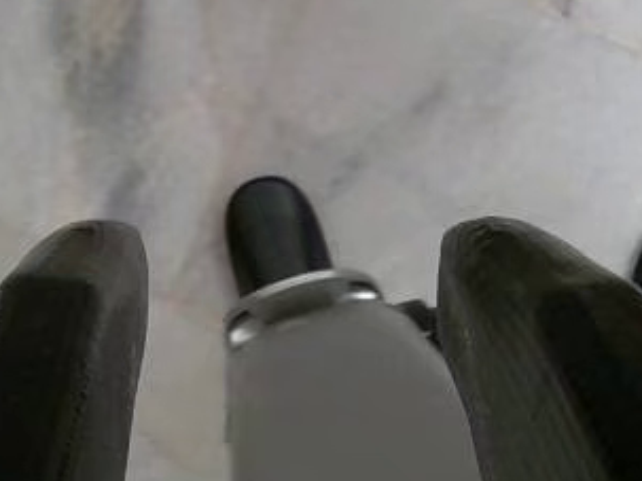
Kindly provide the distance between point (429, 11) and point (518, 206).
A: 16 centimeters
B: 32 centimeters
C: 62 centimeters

A: 16 centimeters

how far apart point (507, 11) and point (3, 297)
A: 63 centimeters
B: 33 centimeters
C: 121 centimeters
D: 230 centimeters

A: 63 centimeters

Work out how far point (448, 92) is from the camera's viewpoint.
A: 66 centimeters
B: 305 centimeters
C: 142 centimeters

A: 66 centimeters

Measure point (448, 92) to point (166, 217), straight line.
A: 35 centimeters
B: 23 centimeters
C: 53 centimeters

B: 23 centimeters

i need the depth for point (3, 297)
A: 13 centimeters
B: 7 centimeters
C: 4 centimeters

B: 7 centimeters

